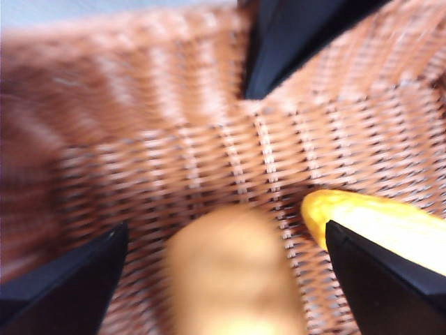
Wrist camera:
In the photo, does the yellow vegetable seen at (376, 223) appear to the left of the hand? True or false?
False

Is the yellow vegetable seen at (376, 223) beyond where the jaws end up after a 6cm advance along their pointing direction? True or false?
False

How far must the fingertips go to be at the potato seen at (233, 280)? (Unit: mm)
21

